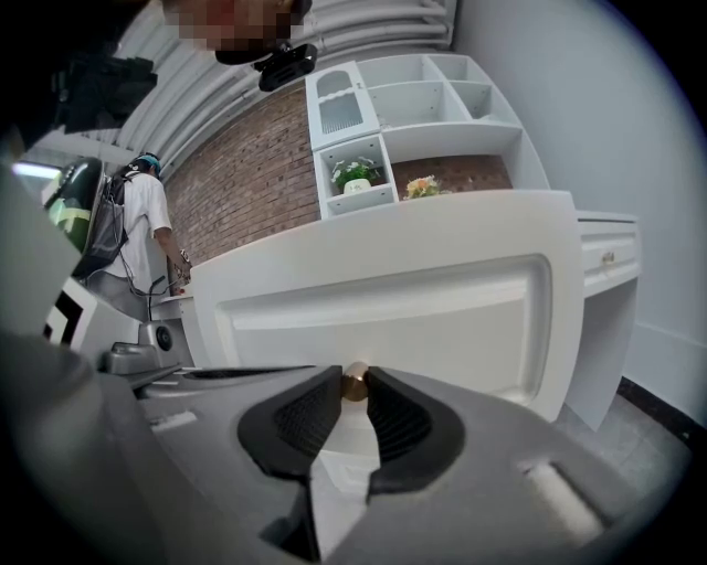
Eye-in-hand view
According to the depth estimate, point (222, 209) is 111 cm from the camera.
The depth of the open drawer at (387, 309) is 11 cm.
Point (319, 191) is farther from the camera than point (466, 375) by 51 cm.
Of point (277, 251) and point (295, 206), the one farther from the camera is point (295, 206).
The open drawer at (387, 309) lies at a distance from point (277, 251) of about 9 cm.
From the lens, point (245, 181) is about 104 cm away.
